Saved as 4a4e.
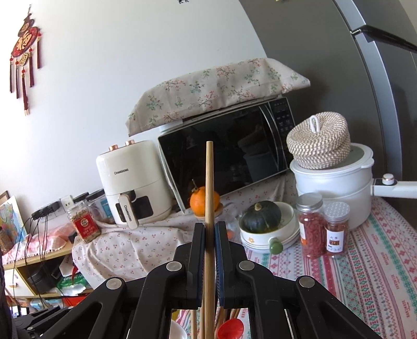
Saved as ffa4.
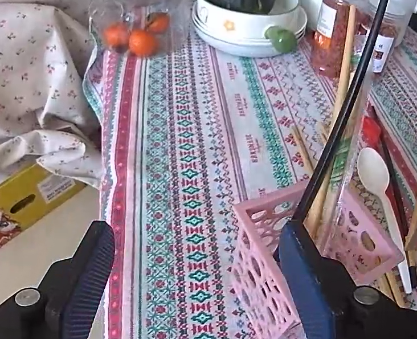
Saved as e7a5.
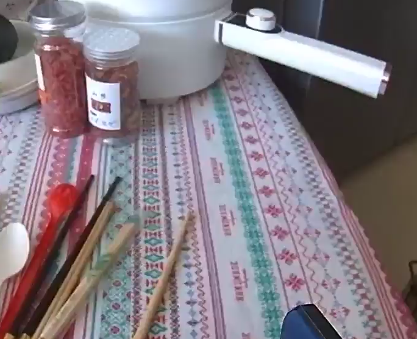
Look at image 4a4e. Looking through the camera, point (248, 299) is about 7 cm away.
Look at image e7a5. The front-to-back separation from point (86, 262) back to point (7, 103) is 13 cm.
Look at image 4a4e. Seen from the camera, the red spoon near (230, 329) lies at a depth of 14 cm.
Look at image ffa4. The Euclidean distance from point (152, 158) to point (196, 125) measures 7 cm.
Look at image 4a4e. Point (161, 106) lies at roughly 50 cm from the camera.
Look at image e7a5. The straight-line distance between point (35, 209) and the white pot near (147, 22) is 24 cm.
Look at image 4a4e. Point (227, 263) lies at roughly 9 cm from the camera.
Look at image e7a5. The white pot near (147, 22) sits 48 cm from the camera.
